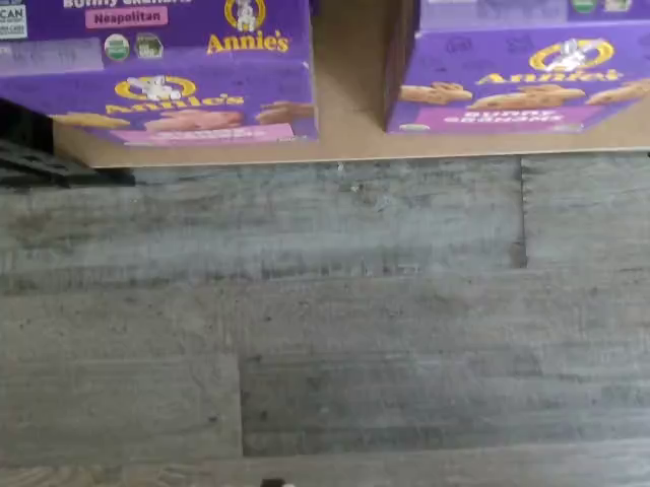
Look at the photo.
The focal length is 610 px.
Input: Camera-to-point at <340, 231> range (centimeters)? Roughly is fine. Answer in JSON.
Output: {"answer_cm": 51}
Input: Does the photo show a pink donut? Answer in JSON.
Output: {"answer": false}
